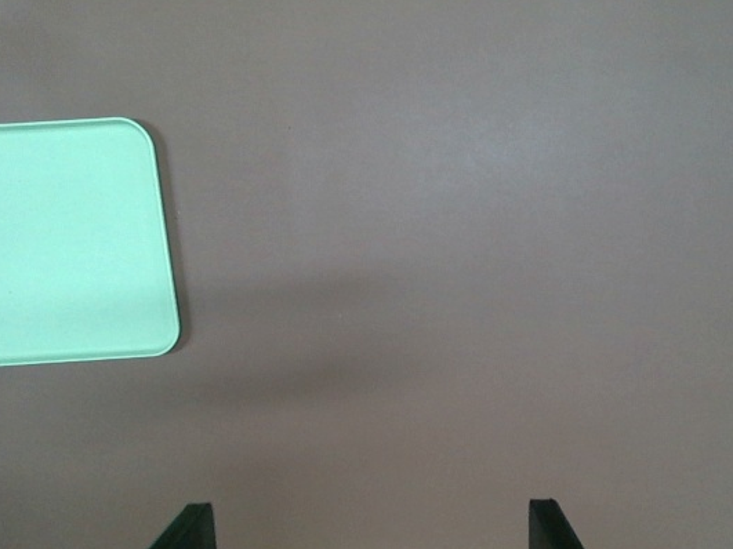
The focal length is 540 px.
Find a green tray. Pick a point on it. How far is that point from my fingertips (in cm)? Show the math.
Where the fingertips would meet: at (372, 508), depth ≈ 16.4 cm
Green tray: at (68, 280), depth ≈ 60.7 cm
Forward = object depth - fingertip depth = 60.7 - 16.4 = 44.3 cm
Right of the fingertips ≈ -37.8 cm
Down from the fingertips ≈ -9.8 cm
Distance = sqrt(forward^2 + right^2 + down^2) = sqrt(44.3^2 + (-37.8)^2 + (-9.8)^2) = 59.1 cm
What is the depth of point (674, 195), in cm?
60.2
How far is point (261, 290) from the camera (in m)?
0.62
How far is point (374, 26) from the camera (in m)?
0.56
